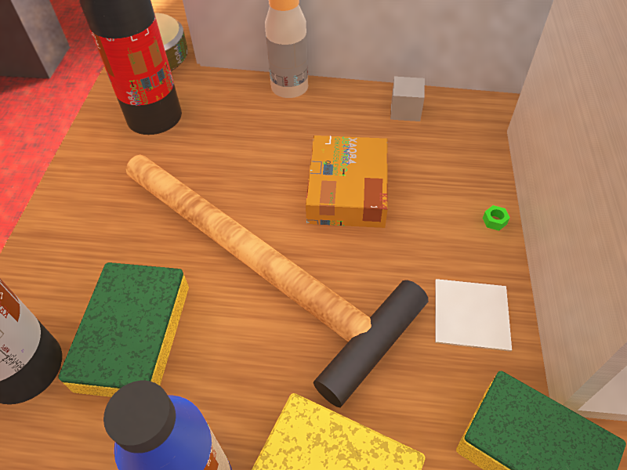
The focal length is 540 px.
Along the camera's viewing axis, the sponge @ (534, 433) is 0.347 m out.
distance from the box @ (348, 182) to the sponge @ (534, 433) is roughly 0.251 m
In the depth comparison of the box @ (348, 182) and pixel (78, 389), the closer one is pixel (78, 389).
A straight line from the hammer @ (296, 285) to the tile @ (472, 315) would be 0.143 m long.
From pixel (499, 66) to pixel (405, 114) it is 0.115 m.
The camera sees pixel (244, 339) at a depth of 0.428 m.
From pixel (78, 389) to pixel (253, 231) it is 0.192 m.
